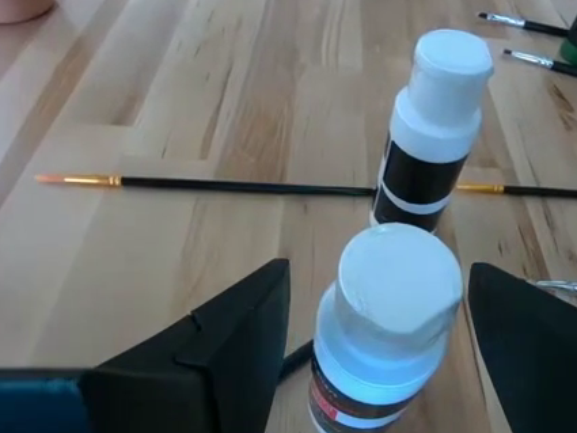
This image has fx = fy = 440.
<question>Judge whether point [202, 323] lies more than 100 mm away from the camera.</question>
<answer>no</answer>
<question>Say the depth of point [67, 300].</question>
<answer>197 mm</answer>
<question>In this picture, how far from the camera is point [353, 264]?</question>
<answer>92 mm</answer>
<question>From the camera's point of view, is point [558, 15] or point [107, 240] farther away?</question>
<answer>point [558, 15]</answer>
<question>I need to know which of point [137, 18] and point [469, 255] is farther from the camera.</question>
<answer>point [137, 18]</answer>
